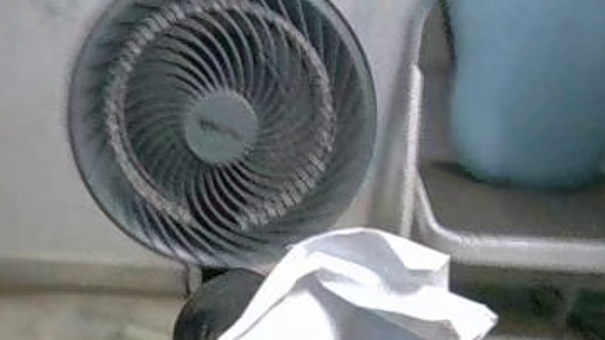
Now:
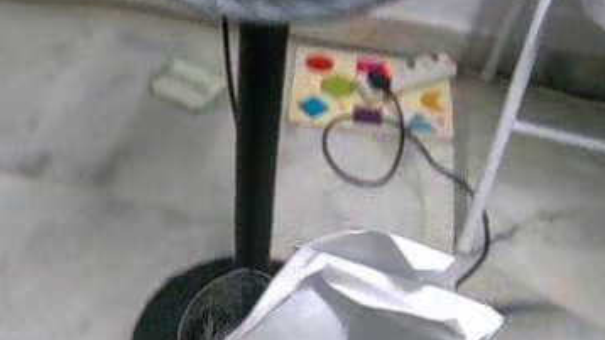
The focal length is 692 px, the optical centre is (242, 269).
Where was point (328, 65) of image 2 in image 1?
hidden
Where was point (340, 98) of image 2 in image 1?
hidden
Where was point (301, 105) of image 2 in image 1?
out of view
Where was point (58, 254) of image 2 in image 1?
out of view
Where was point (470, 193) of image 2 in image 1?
out of view
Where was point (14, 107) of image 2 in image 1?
out of view
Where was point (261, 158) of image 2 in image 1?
out of view
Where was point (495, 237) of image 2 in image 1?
out of view
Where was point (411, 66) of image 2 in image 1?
hidden
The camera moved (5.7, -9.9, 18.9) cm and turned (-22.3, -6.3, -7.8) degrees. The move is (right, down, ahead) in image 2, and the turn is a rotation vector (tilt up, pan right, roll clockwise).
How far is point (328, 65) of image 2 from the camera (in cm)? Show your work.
In image 1: hidden, so can't triangulate
Estimated depth ≈ 117.2 cm
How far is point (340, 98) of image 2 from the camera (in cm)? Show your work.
In image 1: hidden, so can't triangulate
Estimated depth ≈ 112.3 cm
